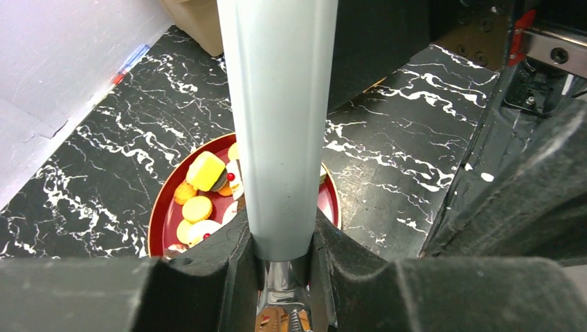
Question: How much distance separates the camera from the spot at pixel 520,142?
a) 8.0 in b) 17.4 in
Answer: b) 17.4 in

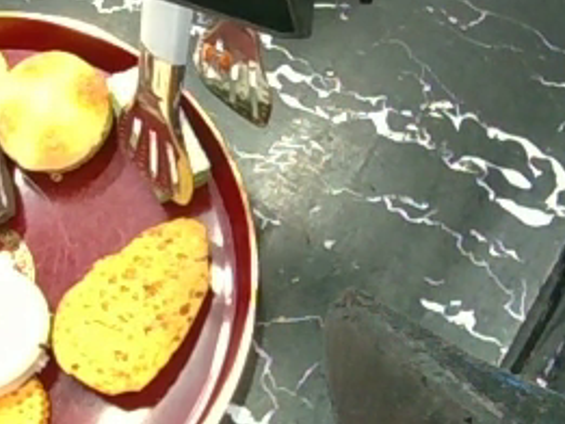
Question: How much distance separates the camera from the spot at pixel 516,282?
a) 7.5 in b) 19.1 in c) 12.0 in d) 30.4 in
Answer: b) 19.1 in

